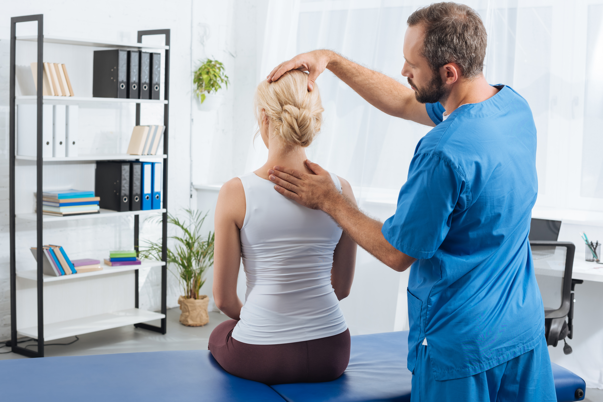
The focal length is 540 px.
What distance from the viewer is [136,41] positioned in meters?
3.62

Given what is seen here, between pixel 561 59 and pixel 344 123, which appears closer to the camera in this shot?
pixel 561 59

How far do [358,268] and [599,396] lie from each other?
1455 mm

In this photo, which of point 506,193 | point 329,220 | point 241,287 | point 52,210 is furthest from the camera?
point 241,287

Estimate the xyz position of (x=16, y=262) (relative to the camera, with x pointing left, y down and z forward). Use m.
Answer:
(1.66, 0.36, 3.12)

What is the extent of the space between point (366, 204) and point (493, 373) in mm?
2235

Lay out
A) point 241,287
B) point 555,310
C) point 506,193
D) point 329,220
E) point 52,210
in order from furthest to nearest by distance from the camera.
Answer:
point 241,287 > point 52,210 > point 555,310 > point 329,220 > point 506,193

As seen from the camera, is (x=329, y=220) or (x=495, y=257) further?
(x=329, y=220)

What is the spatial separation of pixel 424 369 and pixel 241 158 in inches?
133

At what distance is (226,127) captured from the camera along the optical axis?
4.37m

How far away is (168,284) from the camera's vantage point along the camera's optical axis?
4.04m

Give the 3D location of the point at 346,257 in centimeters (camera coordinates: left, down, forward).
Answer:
(-14, 17, 164)

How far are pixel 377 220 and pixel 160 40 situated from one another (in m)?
3.06

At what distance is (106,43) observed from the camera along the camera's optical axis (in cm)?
310

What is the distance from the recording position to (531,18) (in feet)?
9.59

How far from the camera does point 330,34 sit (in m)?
3.49

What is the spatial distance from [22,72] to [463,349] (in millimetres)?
2896

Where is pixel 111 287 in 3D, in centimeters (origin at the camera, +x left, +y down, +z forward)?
(125, 57, 353)

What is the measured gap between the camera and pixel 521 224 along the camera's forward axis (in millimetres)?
1176

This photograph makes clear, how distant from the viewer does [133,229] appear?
12.2ft

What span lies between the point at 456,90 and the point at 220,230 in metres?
0.68

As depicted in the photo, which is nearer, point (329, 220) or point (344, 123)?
point (329, 220)

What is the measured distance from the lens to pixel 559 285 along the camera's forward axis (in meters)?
2.48
